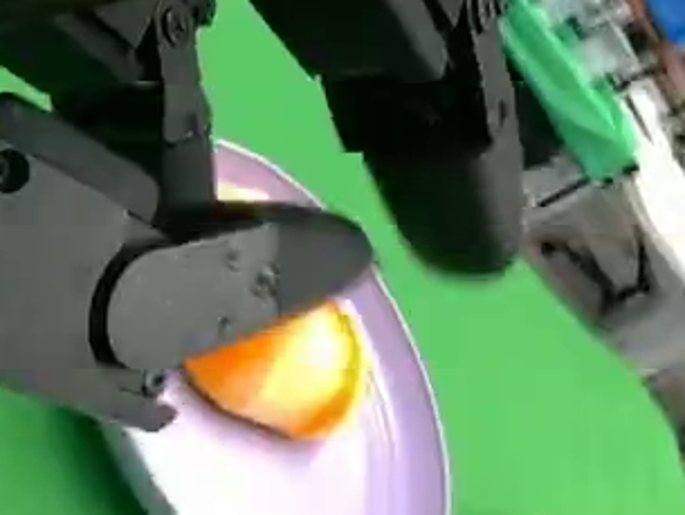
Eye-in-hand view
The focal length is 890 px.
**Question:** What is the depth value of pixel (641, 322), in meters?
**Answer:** It's 1.36 meters away.

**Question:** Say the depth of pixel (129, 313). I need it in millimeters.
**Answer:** Looks like 113 millimeters.

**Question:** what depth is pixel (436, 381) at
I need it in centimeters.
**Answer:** Estimated at 50 centimeters.

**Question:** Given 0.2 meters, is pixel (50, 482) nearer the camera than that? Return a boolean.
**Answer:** False

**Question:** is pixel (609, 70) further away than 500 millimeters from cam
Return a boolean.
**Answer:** True

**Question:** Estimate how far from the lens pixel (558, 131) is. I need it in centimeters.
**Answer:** 103 centimeters or so.

